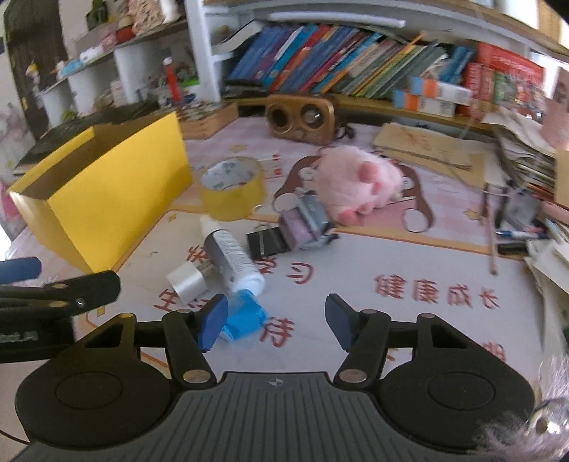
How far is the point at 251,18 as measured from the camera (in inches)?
25.68

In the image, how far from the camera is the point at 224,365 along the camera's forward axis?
19.0cm

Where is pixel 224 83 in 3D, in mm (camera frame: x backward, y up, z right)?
(-633, 417, -135)

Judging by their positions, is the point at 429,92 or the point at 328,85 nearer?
the point at 429,92

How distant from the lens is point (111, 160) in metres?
0.248

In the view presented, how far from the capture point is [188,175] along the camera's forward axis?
38.2 centimetres

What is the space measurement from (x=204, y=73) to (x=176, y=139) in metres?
0.371

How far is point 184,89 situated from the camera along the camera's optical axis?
2.261 feet

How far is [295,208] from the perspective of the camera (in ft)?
0.782

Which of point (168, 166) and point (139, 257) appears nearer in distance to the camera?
point (139, 257)

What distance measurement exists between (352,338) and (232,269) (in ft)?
0.480

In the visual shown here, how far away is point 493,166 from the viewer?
1.165 feet

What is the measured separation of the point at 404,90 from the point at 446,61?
0.145 metres

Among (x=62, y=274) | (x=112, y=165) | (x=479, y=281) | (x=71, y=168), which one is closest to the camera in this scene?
(x=479, y=281)

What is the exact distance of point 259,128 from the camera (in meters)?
0.544

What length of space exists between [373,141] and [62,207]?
49.4 cm

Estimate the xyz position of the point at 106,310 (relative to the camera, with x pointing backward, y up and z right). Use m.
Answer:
(-0.234, -0.079, -0.178)

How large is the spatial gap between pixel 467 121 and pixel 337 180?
458 mm

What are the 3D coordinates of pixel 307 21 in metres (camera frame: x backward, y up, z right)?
(-0.480, 0.514, 0.080)

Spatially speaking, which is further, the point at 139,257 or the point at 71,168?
the point at 71,168

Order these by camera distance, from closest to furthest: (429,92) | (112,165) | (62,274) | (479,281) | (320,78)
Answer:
(479,281), (112,165), (62,274), (429,92), (320,78)

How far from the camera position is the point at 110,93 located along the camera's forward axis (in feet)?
2.928

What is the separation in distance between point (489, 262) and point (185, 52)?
1.095 meters
